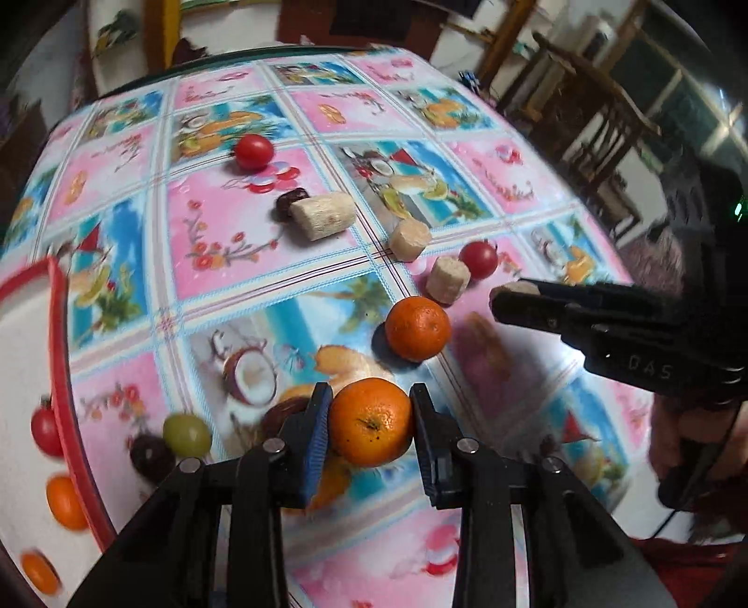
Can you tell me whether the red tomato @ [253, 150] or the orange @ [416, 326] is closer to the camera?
orange
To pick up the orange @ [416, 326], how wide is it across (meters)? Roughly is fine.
0.04
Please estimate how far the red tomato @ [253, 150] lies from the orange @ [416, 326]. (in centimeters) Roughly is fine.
18
